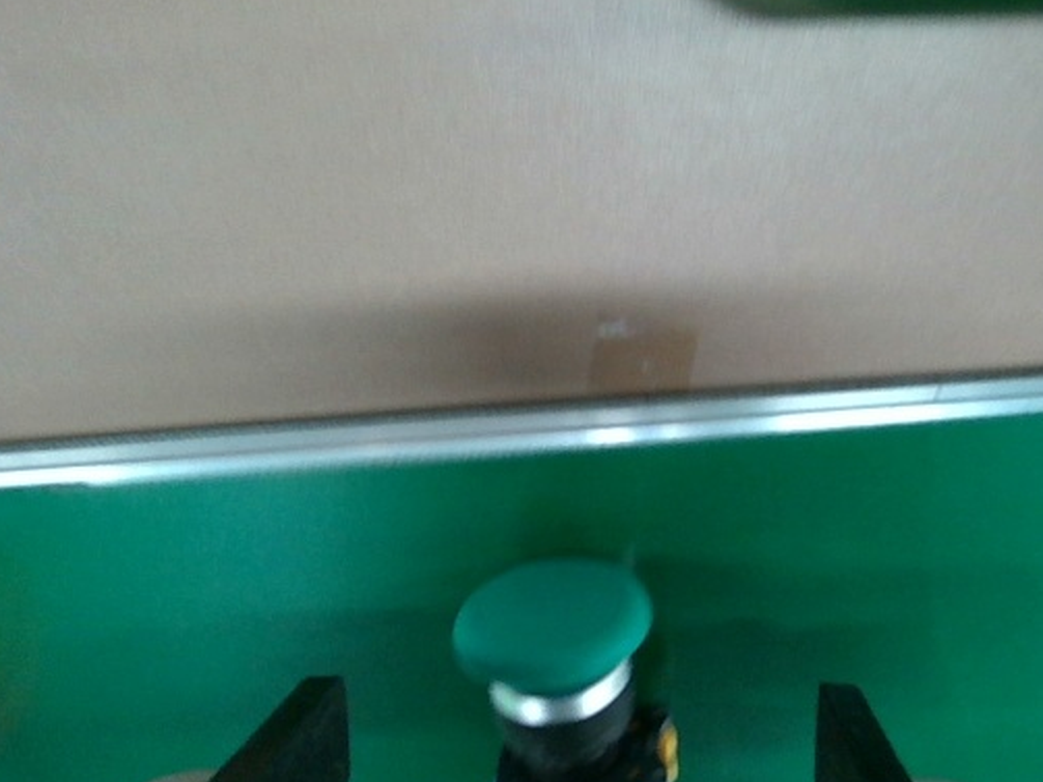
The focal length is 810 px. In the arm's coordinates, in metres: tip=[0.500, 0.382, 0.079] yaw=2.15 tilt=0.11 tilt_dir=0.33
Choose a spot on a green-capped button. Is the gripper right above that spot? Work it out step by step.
Green-capped button: pixel (554, 644)
Spot straight below the gripper: (589, 704)
Gap right in the picture ≈ -0.007 m
Gap up in the picture ≈ 0.013 m
Picture right, in the arm's axes = (cos(yaw), sin(yaw)) = (cos(2.15), sin(2.15)) = (-0.547, 0.837)
Picture up, in the arm's axes = (-sin(yaw), cos(yaw)) = (-0.837, -0.547)
Move = gap right × picture right + gap up × picture up = -0.007 × (-0.547, 0.837) + 0.013 × (-0.837, -0.547) = (-0.007, -0.013) m
Goal = tip + move = (0.500, 0.382) + (-0.007, -0.013) = (0.493, 0.369) m
Distance to move = √((-0.007)² + (-0.013)²) = 0.015 m
Lined up (within 0.02 m)? 0.015 < 0.02, so yes
